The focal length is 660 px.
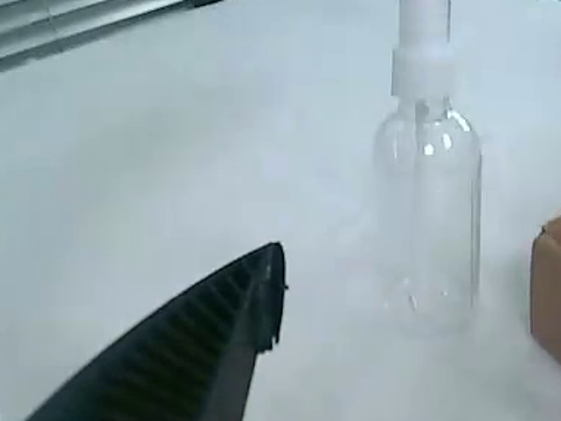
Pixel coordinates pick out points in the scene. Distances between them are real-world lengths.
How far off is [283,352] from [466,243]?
0.09 m

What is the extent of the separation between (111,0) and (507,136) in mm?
452

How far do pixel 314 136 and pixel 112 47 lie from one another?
0.896ft

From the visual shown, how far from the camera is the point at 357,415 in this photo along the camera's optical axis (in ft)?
0.84

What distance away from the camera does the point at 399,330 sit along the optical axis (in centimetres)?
28.4

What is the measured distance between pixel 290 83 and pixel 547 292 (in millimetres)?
300

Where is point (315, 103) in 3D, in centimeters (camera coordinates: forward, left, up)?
(46.7, -2.5, 7.6)

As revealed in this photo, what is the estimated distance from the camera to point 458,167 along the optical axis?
24.2cm

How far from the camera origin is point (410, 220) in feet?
0.85

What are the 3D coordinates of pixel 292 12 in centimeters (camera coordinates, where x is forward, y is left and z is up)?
(62.4, -1.1, 19.0)

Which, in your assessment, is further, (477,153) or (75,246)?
(75,246)

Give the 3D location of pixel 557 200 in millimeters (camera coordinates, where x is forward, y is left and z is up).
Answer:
(340, -145, 5)

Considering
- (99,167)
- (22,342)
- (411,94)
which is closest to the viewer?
(411,94)

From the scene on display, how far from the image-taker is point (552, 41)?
493 millimetres

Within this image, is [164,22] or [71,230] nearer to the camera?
[71,230]

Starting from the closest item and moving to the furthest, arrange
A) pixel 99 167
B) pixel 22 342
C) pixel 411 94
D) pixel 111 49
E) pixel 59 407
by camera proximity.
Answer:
pixel 59 407, pixel 411 94, pixel 22 342, pixel 99 167, pixel 111 49

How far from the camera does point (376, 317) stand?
29.3 cm

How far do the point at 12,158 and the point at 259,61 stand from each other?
0.660 feet

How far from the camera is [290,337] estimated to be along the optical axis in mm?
291

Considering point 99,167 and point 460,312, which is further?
point 99,167

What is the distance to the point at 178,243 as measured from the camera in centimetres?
35.8

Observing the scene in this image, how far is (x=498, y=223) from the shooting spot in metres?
0.33

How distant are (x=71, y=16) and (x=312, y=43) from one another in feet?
0.86
